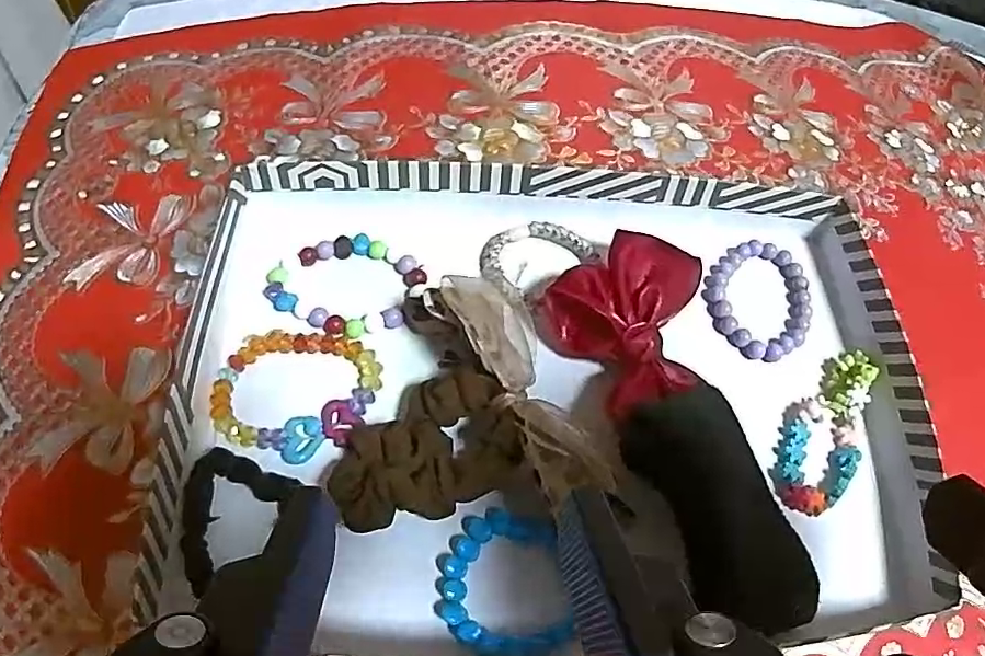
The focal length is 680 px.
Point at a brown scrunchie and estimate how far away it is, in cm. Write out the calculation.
Location: (396, 467)
Edge pixels: (400, 416), (453, 511)
Apparent span = sqrt((453 - 400)**2 + (511 - 416)**2) = 109 px
True span ~ 4.4 cm
Distance = focal length * true span / apparent span = 680 * 4.4 / 109 = 27.4 cm
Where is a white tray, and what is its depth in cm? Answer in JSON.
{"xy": [877, 565], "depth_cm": 25.2}
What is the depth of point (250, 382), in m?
0.299
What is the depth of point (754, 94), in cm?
43.4
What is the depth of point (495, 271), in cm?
33.0
